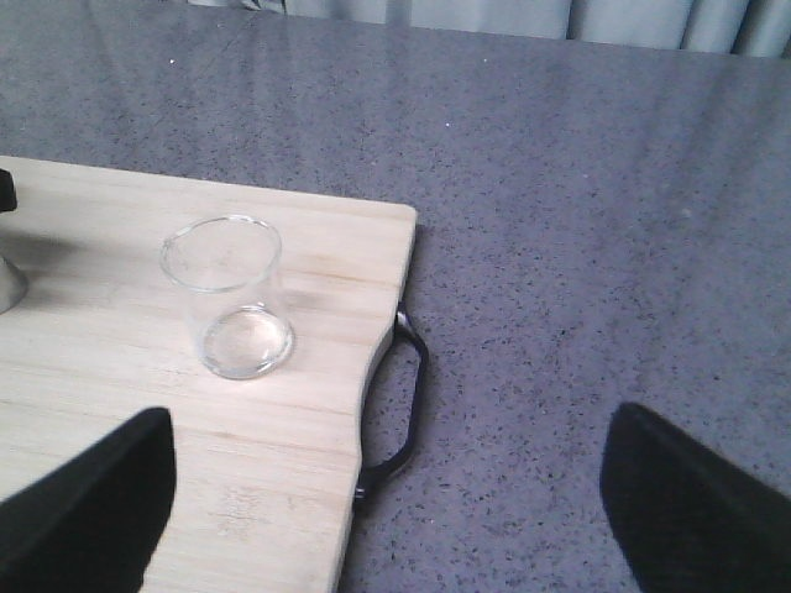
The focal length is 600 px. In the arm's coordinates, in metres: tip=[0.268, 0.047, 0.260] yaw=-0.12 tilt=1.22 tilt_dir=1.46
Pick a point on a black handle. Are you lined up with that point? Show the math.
Black handle: pixel (372, 476)
Spot straight below the gripper: below the picture
Error right in the picture ~ -0.015 m
Error up in the picture ~ 0.072 m
Picture right, in the arm's axes = (cos(yaw), sin(yaw)) = (cos(-0.12), sin(-0.12)) = (0.993, -0.120)
Picture up, in the arm's axes = (-sin(yaw), cos(yaw)) = (0.120, 0.993)
Move = error right * picture right + error up * picture up = -0.015 * (0.993, -0.120) + 0.072 * (0.120, 0.993) = (-0.006, 0.073) m
Target = tip + move = (0.268, 0.047) + (-0.006, 0.073) = (0.262, 0.120) m
Distance to move = sqrt((-0.006)**2 + 0.073**2) = 0.073 m
Lined up (within 0.02 m)? 0.073 >= 0.02, so no
